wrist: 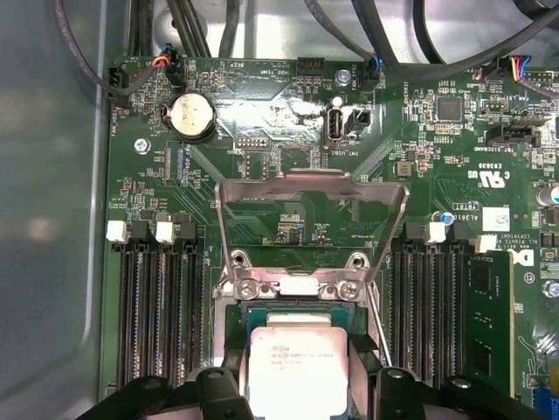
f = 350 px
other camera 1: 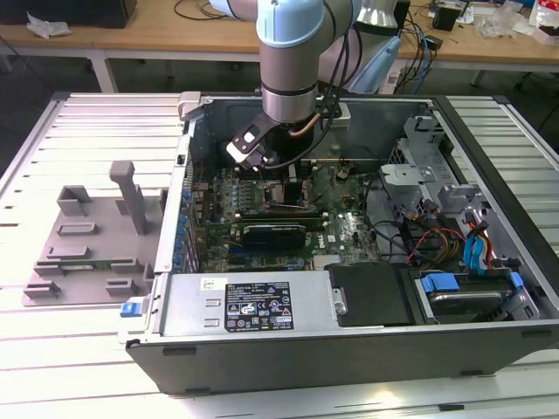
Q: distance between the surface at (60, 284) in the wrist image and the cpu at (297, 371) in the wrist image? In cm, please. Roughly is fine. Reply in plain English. It comes to 10 cm.
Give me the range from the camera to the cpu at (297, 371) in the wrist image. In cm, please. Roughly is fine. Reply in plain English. Depth: 15 cm.
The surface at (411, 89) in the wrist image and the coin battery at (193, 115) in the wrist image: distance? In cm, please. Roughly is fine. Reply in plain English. Approximately 11 cm.
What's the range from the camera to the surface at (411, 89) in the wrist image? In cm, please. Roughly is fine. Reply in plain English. The surface at (411, 89) in the wrist image sits about 17 cm away.
